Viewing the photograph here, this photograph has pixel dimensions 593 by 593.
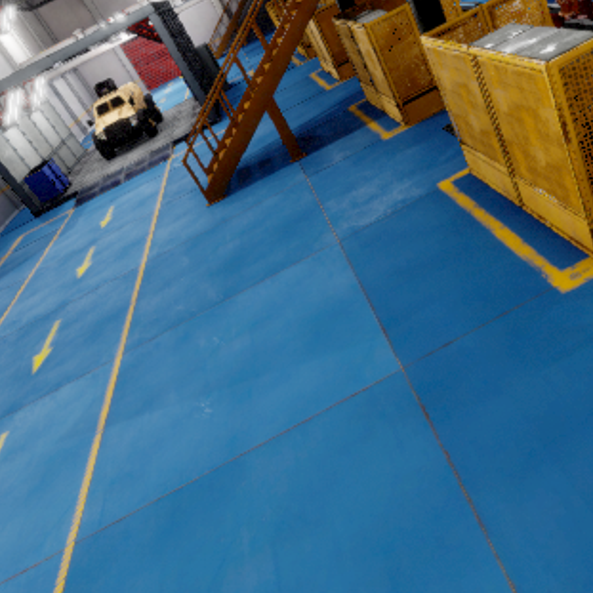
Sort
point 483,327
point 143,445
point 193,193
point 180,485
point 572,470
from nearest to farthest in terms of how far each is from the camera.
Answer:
point 572,470
point 483,327
point 180,485
point 143,445
point 193,193

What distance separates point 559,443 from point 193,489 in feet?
12.7

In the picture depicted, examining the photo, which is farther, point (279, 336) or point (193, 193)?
point (193, 193)

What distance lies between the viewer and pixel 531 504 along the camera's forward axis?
4.39 m

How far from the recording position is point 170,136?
26.0m

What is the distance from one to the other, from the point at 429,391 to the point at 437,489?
1.23 meters

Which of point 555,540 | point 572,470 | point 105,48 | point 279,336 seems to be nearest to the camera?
point 555,540

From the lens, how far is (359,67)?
15707mm

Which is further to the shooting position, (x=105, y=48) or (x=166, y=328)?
(x=105, y=48)

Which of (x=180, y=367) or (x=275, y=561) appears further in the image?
(x=180, y=367)

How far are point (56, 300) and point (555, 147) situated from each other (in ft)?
40.0

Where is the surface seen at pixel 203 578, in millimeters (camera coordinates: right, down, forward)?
(-789, 2518, 5594)

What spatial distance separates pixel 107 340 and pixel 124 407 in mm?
2687

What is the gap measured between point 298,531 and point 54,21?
50.9 meters

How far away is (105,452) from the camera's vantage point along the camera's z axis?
326 inches

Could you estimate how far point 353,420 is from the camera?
6267mm

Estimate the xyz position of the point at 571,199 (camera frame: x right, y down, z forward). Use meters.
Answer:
(3.01, -1.06, 6.28)

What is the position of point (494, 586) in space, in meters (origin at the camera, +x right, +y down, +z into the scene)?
(1.39, 2.03, 4.04)

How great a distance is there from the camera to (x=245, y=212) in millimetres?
13804

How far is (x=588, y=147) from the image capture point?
569cm

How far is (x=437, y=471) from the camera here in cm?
513

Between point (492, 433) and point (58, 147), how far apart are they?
29.9 meters

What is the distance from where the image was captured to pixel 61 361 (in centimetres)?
1170
